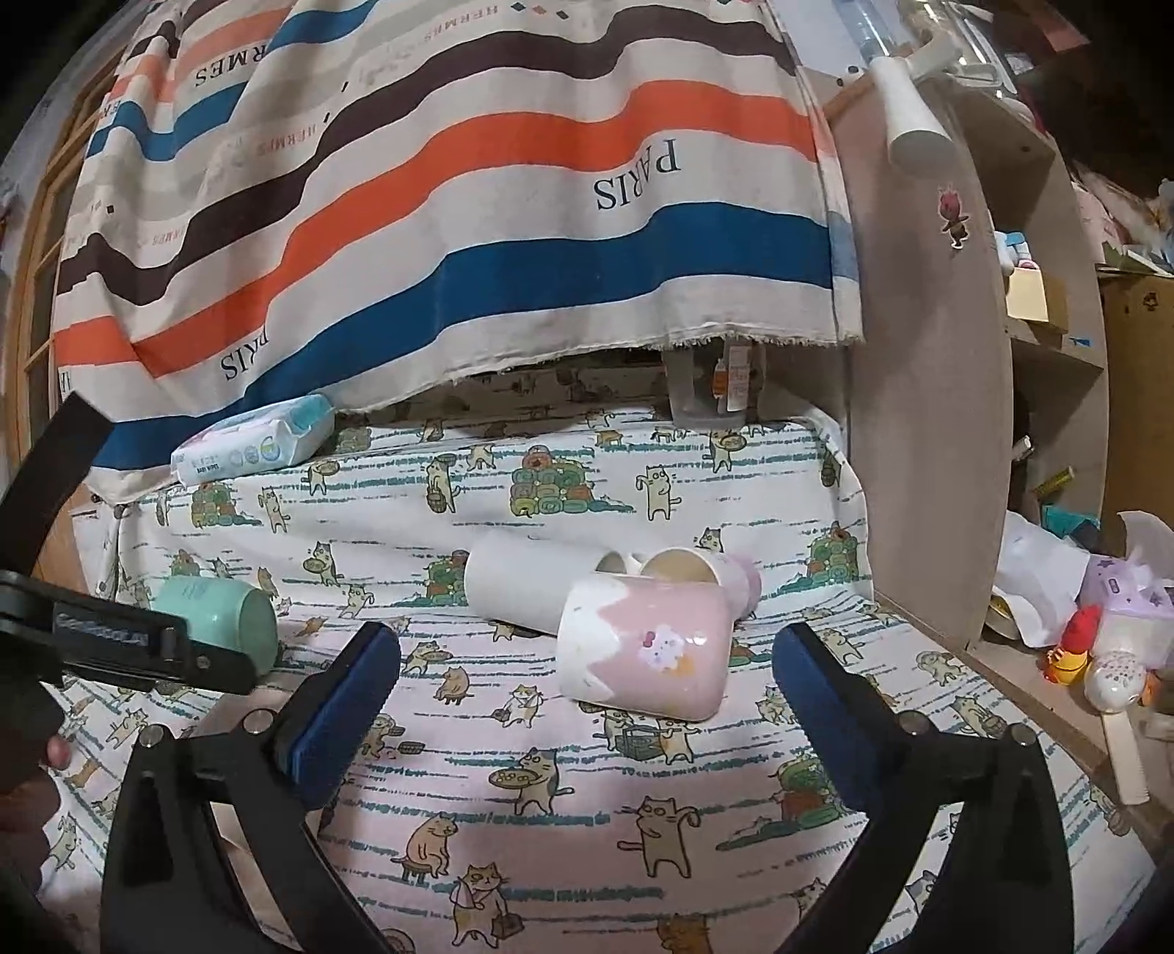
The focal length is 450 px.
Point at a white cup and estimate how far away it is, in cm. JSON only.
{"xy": [519, 577], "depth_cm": 34.1}
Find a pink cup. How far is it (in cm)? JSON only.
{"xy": [642, 643], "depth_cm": 22.7}
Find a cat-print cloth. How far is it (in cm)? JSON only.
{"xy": [511, 816], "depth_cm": 17.9}
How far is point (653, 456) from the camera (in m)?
0.410
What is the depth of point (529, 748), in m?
0.232
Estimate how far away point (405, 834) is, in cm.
16.1
